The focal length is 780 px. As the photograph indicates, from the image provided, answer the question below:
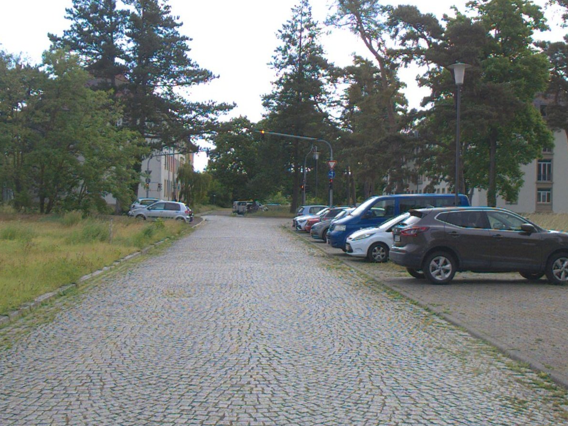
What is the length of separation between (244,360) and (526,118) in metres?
54.6

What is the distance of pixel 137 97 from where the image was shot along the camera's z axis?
217ft

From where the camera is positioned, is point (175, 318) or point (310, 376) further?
point (175, 318)

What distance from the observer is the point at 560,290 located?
15048mm

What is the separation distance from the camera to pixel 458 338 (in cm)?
973

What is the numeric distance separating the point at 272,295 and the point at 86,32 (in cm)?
5689

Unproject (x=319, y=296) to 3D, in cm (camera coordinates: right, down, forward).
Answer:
(59, 135, 1329)

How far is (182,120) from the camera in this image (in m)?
69.6

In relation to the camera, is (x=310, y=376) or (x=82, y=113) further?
(x=82, y=113)

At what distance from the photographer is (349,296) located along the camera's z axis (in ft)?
44.0

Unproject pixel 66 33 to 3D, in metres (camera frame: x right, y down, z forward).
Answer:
(-18.67, -14.63, 65.61)

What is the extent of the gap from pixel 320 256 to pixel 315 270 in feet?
20.6

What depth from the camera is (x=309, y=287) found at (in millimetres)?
14475

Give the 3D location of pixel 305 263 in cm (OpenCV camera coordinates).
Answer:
(60, 132, 2148)

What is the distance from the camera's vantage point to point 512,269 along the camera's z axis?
16.8m

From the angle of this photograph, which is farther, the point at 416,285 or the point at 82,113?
the point at 82,113

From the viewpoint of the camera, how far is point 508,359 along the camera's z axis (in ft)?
27.8

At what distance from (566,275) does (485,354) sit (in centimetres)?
875

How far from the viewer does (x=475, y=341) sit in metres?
9.57

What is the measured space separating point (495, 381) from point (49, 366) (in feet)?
13.7

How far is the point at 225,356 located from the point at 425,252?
948 centimetres

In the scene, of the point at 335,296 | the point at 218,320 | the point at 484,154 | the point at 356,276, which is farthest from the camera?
the point at 484,154

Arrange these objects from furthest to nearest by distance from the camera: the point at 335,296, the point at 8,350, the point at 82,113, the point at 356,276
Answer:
1. the point at 82,113
2. the point at 356,276
3. the point at 335,296
4. the point at 8,350
